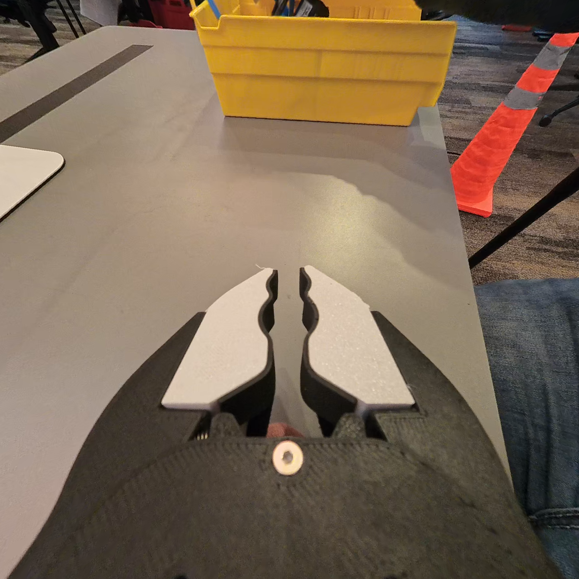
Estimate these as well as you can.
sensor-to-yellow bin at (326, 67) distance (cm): 27.9
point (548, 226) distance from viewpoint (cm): 121.1
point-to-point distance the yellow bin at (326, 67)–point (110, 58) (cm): 48.9
